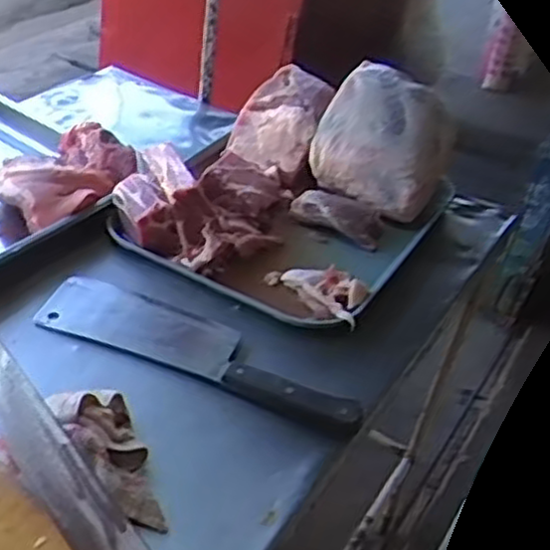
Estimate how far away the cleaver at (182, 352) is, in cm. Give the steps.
Endpoints: (49, 296), (363, 408)
Real span ~ 35.1 cm
Apparent span = sqrt((363 - 49)**2 + (408 - 296)**2) = 333 px
Focal length ~ 750 px
Depth = focal length * real span / apparent span = 750 * 35.1 / 333 = 79.1 cm
